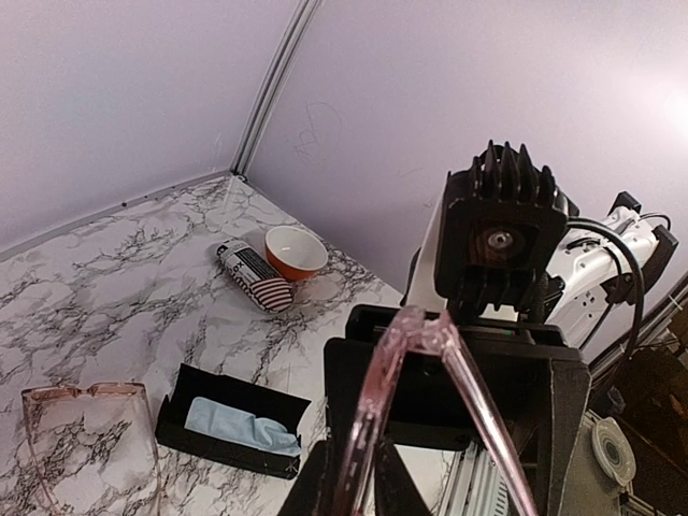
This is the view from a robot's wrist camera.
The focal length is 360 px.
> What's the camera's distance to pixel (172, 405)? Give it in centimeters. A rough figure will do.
37 cm
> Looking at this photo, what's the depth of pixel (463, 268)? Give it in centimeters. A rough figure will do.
11 cm
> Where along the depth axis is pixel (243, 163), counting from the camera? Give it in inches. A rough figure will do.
35 in
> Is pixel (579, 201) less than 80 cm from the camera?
yep
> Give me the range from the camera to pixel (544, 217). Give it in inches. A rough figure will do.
4 in
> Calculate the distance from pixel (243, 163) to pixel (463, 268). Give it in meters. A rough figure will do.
0.87 m
